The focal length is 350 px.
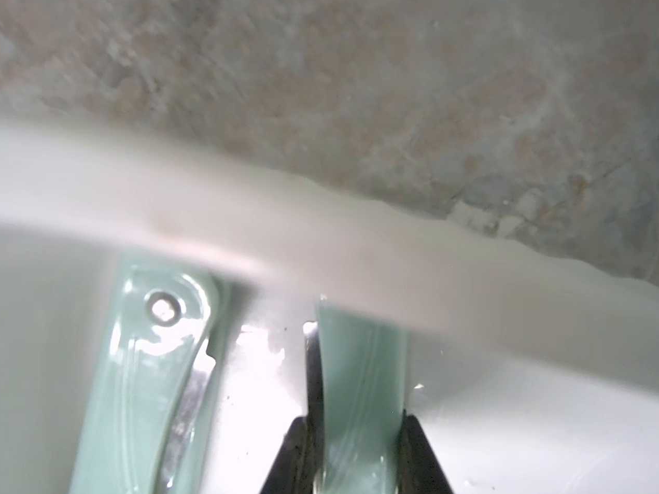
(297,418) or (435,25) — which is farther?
(297,418)

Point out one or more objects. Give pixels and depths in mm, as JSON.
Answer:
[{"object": "fruit knife", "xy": [360, 359], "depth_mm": 89}]

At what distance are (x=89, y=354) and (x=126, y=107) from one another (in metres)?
0.060

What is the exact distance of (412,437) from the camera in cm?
8.4

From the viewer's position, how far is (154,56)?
0.075 metres

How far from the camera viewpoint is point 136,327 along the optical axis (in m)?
0.087

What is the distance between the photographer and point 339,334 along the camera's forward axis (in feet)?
0.288

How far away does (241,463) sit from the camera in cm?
10.7

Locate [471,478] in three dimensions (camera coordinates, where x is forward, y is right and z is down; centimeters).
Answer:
(10.9, 4.5, 6.7)

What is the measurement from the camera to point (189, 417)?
9.5cm

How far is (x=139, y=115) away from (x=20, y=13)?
0.091 feet

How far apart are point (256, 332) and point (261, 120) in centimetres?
4.9

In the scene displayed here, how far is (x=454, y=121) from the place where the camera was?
7.8cm

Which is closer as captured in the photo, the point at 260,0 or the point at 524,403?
the point at 260,0

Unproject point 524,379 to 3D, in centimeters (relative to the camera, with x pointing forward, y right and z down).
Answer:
(9.6, 5.5, 3.4)

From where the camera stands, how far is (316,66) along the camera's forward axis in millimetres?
75

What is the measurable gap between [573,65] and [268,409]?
11.0 centimetres
